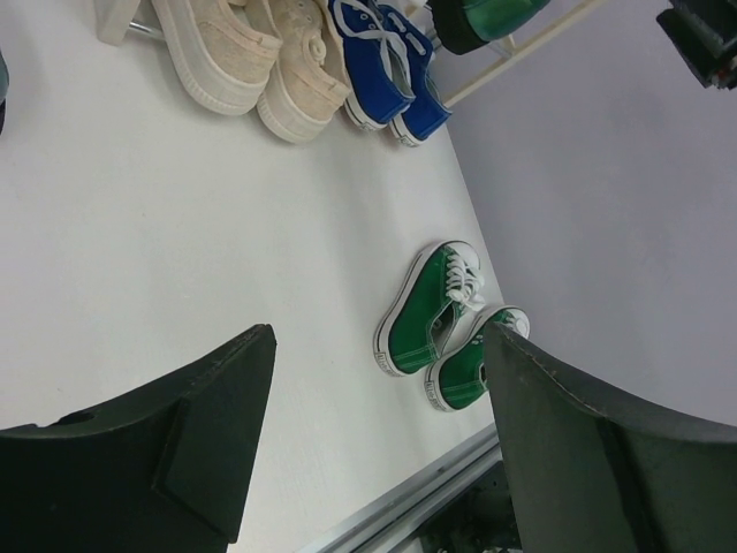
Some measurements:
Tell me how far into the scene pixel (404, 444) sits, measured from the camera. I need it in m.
0.513m

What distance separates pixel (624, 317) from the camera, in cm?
69.8cm

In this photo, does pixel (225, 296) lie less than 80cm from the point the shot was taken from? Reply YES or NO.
YES

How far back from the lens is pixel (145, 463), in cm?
6.9cm

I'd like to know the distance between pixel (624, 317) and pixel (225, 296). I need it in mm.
602mm

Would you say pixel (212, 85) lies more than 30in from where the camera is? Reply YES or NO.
NO

